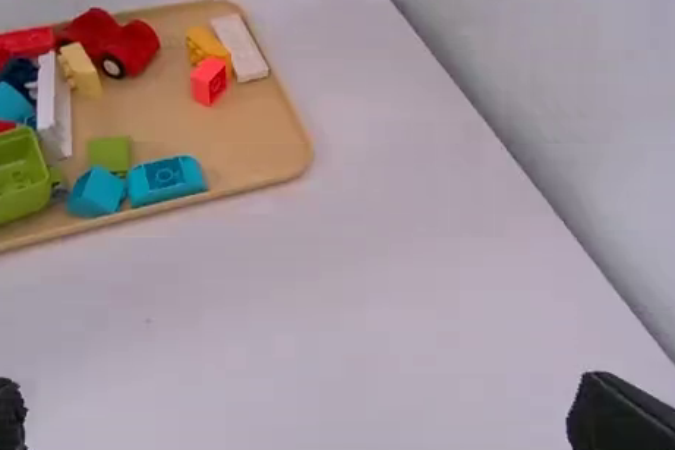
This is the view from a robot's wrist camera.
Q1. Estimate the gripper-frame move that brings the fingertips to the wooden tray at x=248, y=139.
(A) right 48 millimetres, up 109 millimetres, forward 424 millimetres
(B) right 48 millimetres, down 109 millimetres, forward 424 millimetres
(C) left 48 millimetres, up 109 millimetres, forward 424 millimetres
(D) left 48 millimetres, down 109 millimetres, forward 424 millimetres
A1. (D) left 48 millimetres, down 109 millimetres, forward 424 millimetres

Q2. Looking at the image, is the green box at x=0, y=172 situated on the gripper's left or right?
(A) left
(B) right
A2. (A) left

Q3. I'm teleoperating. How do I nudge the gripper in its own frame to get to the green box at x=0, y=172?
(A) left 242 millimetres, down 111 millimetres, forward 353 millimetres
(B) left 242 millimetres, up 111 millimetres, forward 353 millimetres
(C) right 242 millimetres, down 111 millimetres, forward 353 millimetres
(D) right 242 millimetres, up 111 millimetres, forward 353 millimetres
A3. (A) left 242 millimetres, down 111 millimetres, forward 353 millimetres

